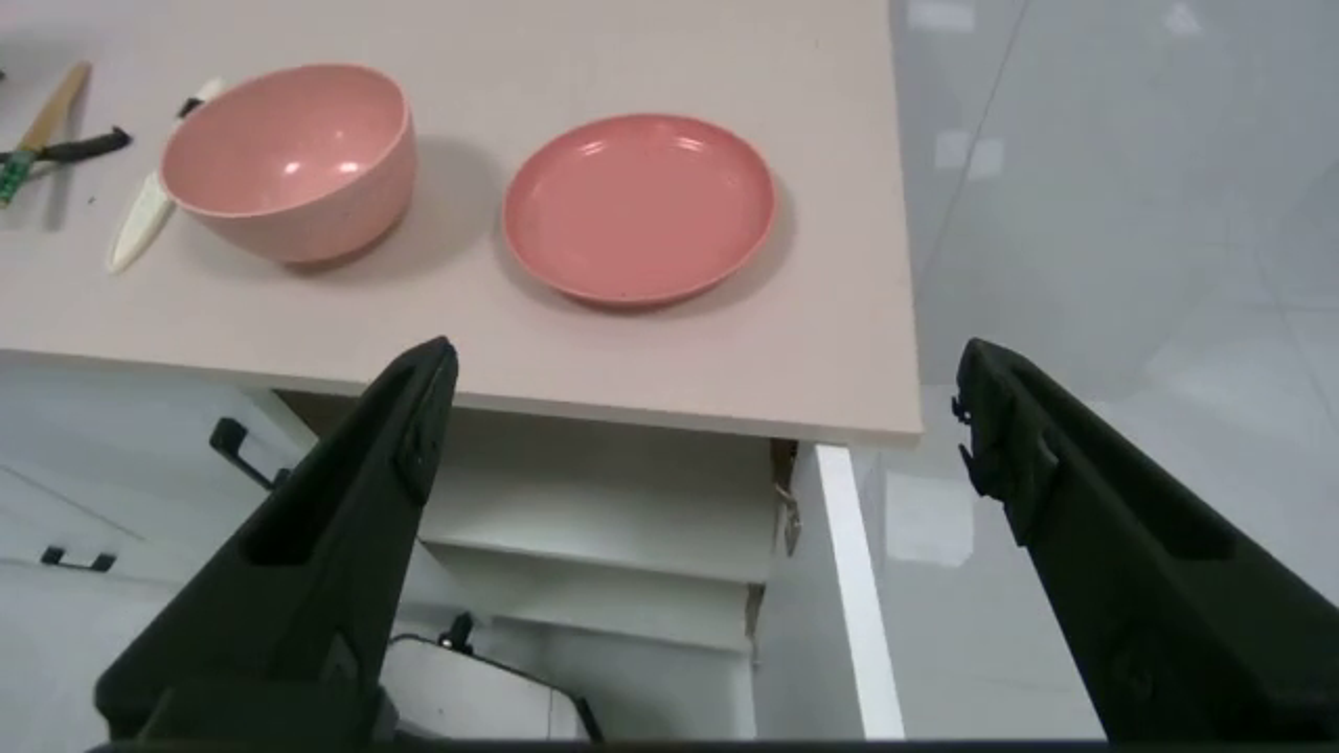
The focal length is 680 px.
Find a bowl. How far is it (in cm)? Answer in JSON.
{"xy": [287, 157], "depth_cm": 45.5}
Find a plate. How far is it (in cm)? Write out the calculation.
Position in the image: (637, 206)
Opposite edges: (503, 211), (777, 211)
Size in pixels = 777 - 503 = 274 px
True size ≈ 16.9 cm
Depth = focal length × true size / size in pixels = 680 × 16.9 / 274 = 41.9 cm
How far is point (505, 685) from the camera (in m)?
0.831
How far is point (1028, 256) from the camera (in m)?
1.026
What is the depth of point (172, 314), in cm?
41.5
